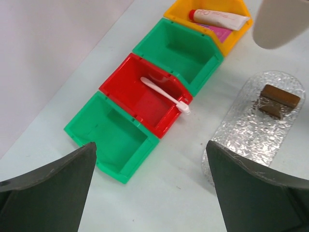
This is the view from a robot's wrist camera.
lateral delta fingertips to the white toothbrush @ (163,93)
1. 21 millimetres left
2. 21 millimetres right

2. 21 millimetres right

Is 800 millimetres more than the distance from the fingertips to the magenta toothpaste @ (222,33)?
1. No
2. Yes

2. Yes

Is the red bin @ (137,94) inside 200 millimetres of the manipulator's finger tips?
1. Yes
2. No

2. No

